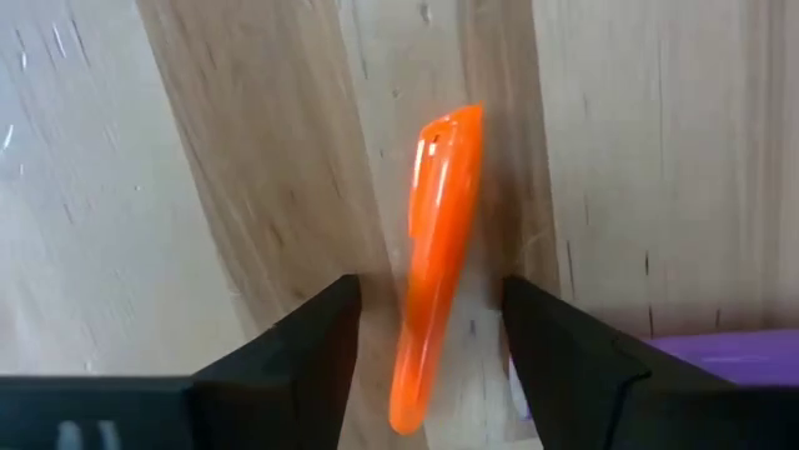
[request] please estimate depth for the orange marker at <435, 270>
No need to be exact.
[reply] approx. 9 cm
